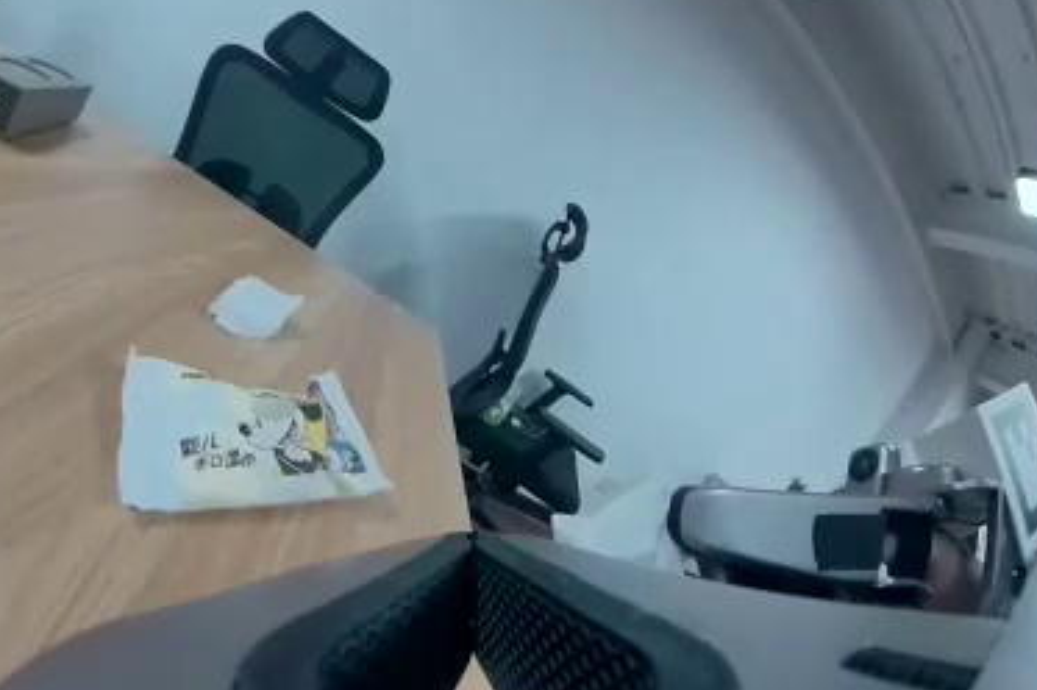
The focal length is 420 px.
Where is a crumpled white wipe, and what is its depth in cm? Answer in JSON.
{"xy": [251, 301], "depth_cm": 41.8}
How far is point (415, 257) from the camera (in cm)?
157.4
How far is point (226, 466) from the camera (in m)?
0.22
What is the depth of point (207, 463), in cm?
21.0
